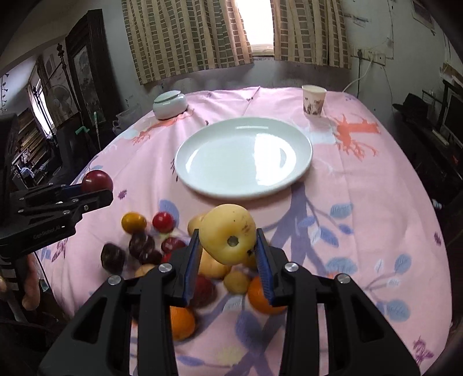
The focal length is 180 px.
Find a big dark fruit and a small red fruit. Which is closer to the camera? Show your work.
Big dark fruit: pixel (113, 256), depth ≈ 20.4 cm
Small red fruit: pixel (163, 221), depth ≈ 23.8 cm
Depths: 20.4 < 23.8
Closer: big dark fruit
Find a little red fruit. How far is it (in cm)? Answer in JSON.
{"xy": [172, 243], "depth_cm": 20.8}
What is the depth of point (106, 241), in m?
0.246
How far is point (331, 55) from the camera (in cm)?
65.7
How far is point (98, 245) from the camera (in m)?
0.241
